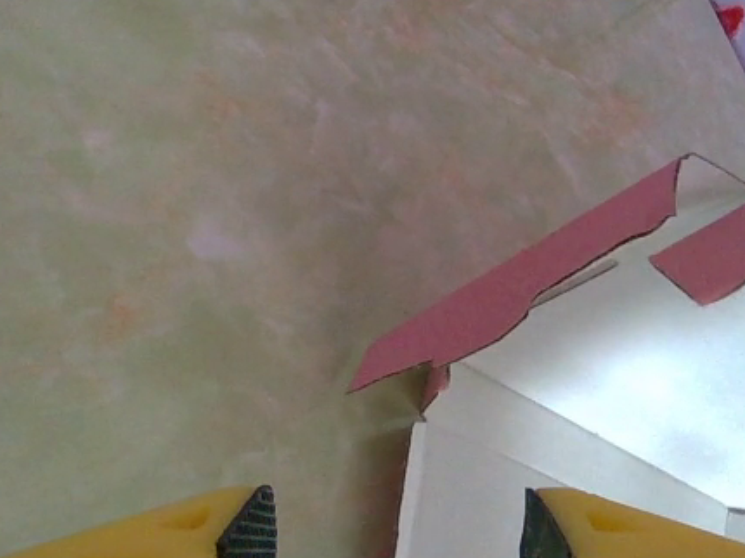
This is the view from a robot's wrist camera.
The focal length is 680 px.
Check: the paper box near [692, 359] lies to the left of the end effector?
nope
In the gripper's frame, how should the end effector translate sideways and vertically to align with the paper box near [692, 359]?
right 4.0 in, down 2.9 in
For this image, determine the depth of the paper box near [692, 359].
about 9.4 in
